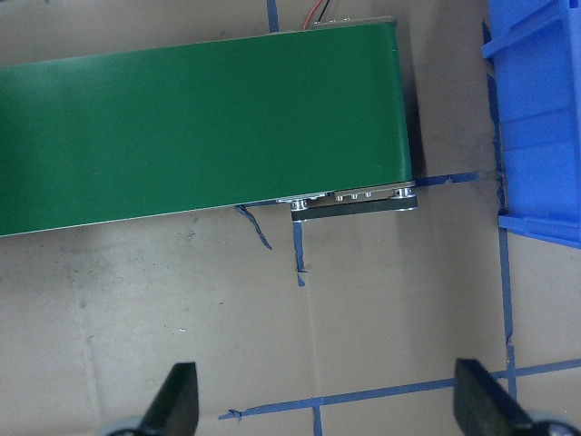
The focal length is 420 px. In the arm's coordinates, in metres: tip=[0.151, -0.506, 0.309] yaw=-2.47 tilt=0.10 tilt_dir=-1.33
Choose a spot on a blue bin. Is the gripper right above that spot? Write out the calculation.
Blue bin: pixel (533, 47)
Going straight down, the gripper lands at: (292, 265)
Offset right in the image ≈ 0.227 m
Offset up in the image ≈ 0.210 m
Image right, in the arm's axes = (cos(yaw), sin(yaw)) = (cos(-2.47), sin(-2.47)) = (-0.783, -0.622)
Image up, in the arm's axes = (-sin(yaw), cos(yaw)) = (0.622, -0.783)
Move = offset right · image right + offset up · image up = 0.227 · (-0.783, -0.622) + 0.210 · (0.622, -0.783) = (-0.047, -0.306) m
Target = tip + move = (0.151, -0.506) + (-0.047, -0.306) = (0.104, -0.812) m
Distance to move = √((-0.047)² + (-0.306)²) = 0.310 m
Lined up (within 0.02 m)? 0.310 ≥ 0.02, so no
